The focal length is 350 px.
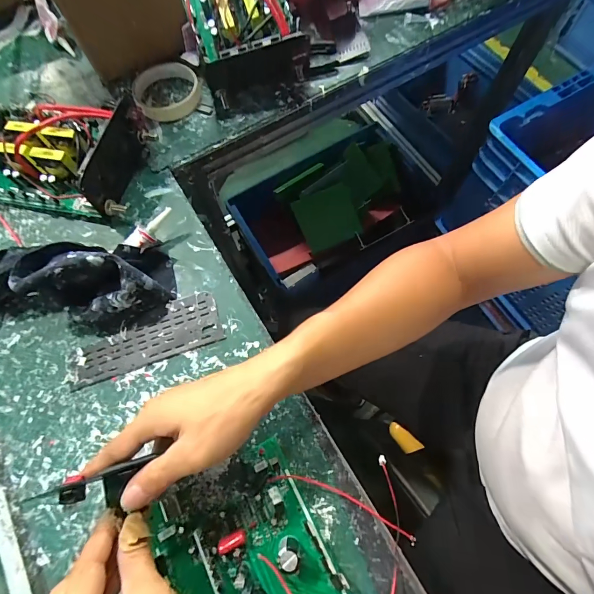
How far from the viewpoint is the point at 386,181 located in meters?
1.04

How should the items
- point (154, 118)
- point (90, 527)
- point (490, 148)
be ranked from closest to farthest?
1. point (90, 527)
2. point (154, 118)
3. point (490, 148)

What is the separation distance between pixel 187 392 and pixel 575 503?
301 millimetres

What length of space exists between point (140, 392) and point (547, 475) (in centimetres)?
38.0

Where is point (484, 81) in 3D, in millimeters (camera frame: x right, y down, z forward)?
(629, -725, 1173)

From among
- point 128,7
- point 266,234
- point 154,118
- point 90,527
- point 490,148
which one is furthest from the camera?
point 266,234

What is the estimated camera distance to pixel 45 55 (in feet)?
1.65

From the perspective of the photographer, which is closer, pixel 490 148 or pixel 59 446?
pixel 59 446

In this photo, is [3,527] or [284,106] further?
[284,106]

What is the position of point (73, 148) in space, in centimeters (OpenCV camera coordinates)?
(-25.9, -17.2, 40.5)

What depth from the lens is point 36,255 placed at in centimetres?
33.3

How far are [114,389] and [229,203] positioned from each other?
2.399 ft

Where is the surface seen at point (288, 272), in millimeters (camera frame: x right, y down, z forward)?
(-25, -69, 1011)

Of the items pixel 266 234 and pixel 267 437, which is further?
pixel 266 234

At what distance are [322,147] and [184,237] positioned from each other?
0.75 m

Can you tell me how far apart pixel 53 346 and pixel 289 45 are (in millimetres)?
417

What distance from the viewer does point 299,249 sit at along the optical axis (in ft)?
3.32

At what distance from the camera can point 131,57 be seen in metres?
0.47

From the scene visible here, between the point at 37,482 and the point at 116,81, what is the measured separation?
485 mm

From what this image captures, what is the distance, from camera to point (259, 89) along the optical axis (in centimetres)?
46.8

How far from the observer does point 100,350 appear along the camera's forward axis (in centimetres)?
35.2

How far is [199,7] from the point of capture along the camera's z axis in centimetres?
45.6

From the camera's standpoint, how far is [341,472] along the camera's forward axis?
0.32 meters
